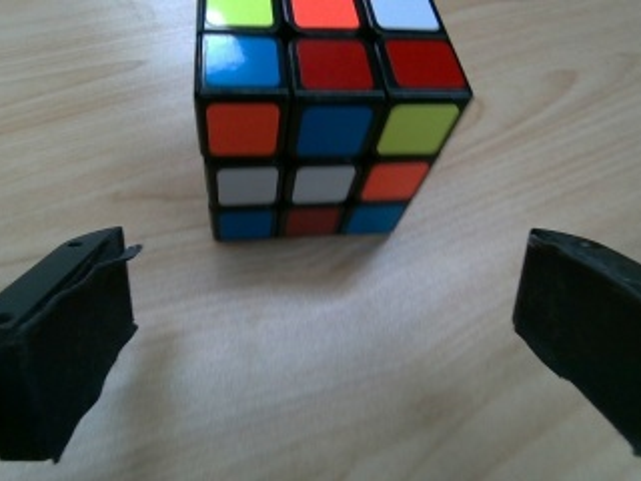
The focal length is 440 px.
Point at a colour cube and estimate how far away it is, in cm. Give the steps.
Pixel: (333, 89)
Endpoints: (197, 120), (455, 120)
Size in the image = 455 - 197 = 258 px
Real size ≈ 5.5 cm
Distance from the camera = focal length · real size / size in the image = 440 · 5.5 / 258 = 9.4 cm
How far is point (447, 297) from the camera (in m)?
0.13
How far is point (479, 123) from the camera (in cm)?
16.5
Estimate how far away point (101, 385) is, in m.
0.08
